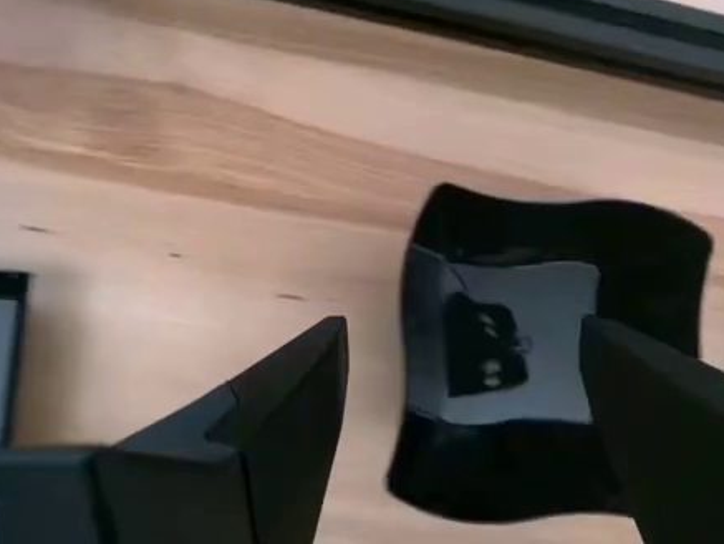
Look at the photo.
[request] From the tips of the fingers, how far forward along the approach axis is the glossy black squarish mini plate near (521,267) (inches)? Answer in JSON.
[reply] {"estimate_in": 2.4}
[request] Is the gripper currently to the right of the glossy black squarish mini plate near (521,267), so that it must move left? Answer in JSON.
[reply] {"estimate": false}
